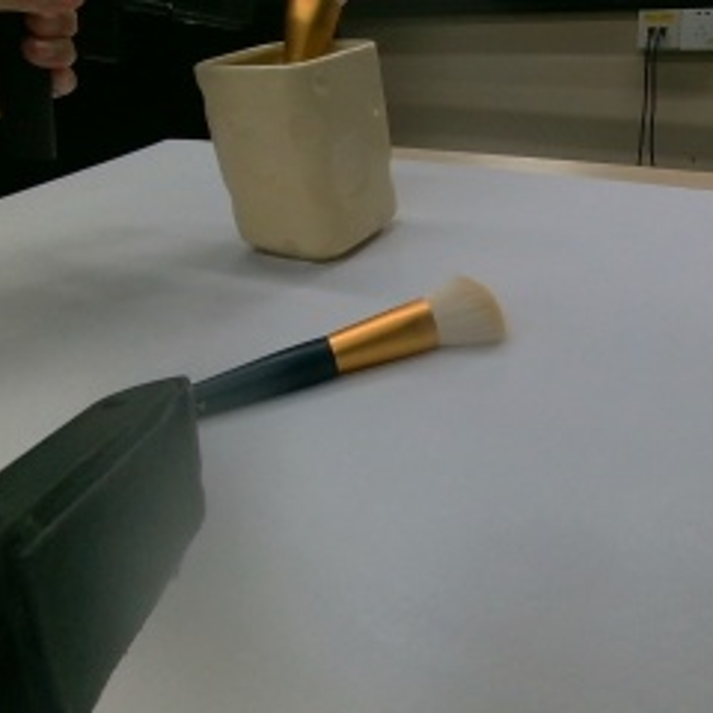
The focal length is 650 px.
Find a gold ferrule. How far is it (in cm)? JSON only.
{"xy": [396, 334], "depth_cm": 27.7}
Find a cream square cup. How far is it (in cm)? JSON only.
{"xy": [295, 114], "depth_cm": 32.5}
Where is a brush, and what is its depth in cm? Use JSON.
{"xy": [453, 319], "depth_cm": 28.0}
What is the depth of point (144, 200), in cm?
50.7
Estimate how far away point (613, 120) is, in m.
1.474
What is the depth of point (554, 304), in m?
0.314
